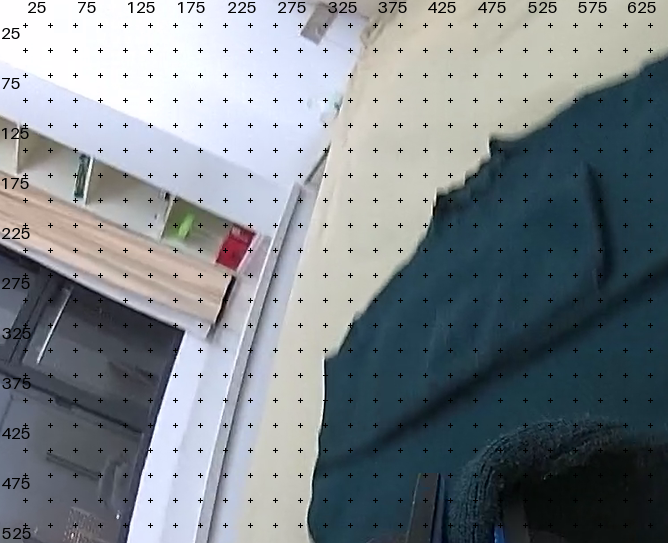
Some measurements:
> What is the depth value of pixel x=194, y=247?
Approx. 2.97m.
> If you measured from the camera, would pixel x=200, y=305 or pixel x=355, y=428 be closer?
Pixel x=355, y=428.
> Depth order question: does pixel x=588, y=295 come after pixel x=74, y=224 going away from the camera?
No.
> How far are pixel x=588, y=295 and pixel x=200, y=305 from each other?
Approx. 2.66m.
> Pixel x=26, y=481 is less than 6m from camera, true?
Yes.
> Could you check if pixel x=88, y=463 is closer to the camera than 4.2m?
Yes.
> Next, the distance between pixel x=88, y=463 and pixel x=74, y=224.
Approx. 1.22m.
